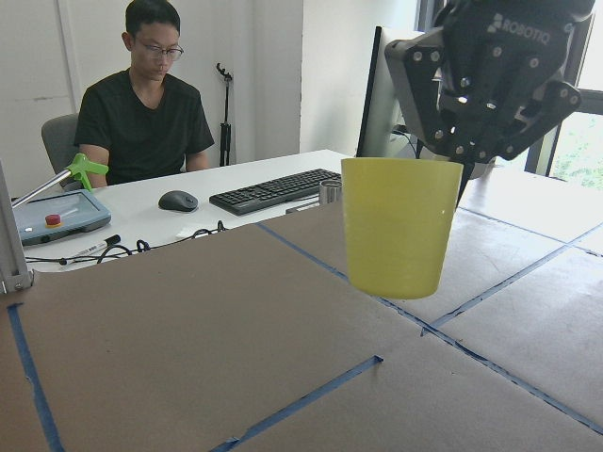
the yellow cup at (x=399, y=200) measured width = 6 centimeters
